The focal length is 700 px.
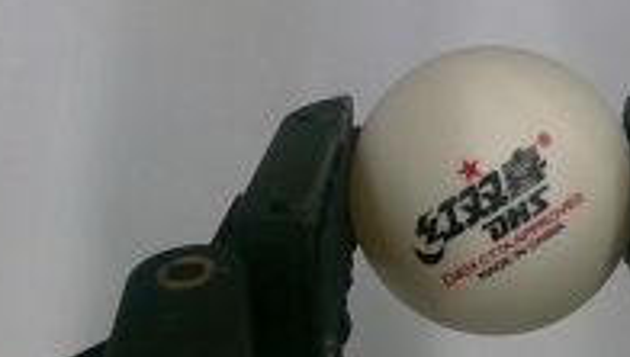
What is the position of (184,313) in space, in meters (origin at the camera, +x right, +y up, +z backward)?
(-0.011, -0.012, -0.066)

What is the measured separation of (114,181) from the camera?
238 millimetres

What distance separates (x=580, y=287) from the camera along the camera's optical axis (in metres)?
0.085

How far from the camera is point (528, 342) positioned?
7.86 inches

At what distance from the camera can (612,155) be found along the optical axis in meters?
0.085

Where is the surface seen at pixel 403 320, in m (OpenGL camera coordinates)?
(0.027, -0.042, -0.209)

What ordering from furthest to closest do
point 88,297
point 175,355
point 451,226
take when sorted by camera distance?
point 88,297 > point 451,226 > point 175,355

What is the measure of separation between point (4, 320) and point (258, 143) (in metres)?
0.096

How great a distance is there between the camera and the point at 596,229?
0.083m

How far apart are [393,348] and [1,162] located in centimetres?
14.3

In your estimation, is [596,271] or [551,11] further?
[551,11]

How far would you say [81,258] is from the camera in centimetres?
23.7

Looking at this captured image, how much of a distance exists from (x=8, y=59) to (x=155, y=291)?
21.1 centimetres

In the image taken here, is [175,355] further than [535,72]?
No

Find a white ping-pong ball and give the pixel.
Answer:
[493, 191]

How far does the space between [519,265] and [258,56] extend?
6.44 inches

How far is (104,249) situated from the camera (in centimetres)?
23.6

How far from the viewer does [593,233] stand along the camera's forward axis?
0.083m
